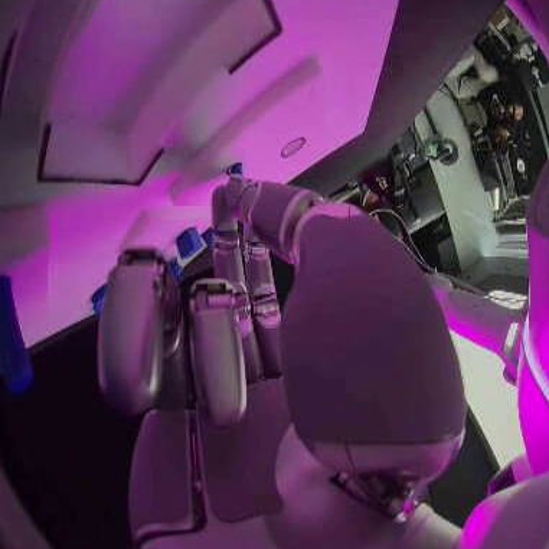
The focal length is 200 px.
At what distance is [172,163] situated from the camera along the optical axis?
0.09 m

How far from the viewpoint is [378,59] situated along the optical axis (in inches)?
3.29

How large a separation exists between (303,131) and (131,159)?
12.4cm

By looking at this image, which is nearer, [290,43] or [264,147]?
[290,43]

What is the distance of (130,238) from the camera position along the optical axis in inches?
4.97

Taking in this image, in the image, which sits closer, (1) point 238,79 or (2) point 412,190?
(1) point 238,79

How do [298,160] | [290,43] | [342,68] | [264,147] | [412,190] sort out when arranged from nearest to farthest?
[290,43], [342,68], [264,147], [298,160], [412,190]

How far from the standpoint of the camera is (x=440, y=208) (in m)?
1.16

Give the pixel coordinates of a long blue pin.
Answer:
(10, 332)

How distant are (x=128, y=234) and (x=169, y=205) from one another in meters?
0.04

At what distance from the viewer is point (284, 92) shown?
85 mm

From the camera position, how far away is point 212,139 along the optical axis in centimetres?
9.1

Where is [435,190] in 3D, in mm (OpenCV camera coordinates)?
(1261, -521, 1127)

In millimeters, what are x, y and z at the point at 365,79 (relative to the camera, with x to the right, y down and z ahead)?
(63, -113, 101)

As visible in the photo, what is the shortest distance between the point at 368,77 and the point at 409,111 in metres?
0.18

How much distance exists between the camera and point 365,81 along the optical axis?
0.10 metres

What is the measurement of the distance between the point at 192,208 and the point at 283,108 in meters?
0.10

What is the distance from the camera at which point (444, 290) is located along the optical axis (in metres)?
0.36
